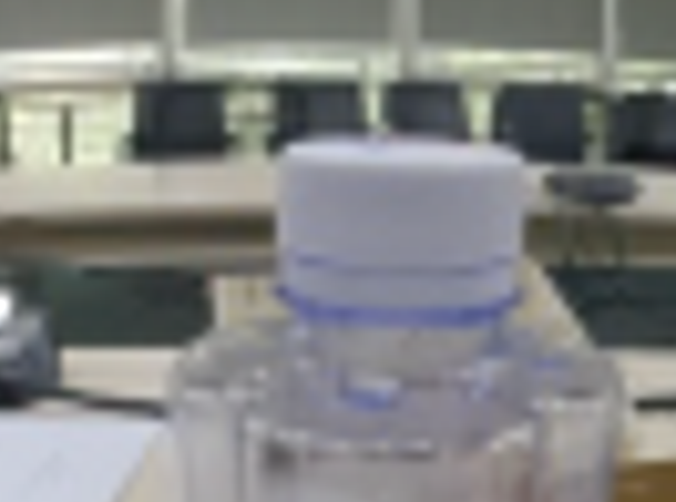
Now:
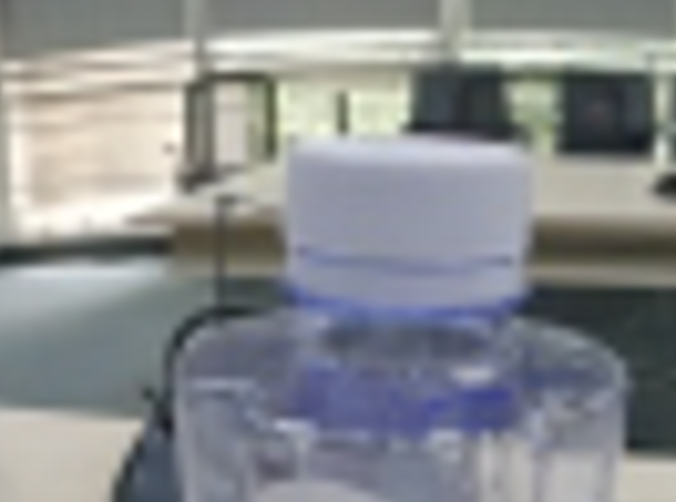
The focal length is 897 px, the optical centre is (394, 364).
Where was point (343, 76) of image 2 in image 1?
[70, 92]
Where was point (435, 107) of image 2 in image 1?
[151, 119]
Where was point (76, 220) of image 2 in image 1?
out of view
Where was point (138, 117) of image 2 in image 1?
out of view
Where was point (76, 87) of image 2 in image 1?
out of view
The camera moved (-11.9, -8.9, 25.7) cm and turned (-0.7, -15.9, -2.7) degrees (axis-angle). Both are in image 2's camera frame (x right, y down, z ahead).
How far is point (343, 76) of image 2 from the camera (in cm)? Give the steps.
In image 1: (70, 92)
Lens distortion: too large to triangulate
Estimated depth ≈ 480.2 cm
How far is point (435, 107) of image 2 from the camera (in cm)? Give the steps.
In image 1: (151, 119)
Lens distortion: too large to triangulate
Estimated depth ≈ 456.9 cm
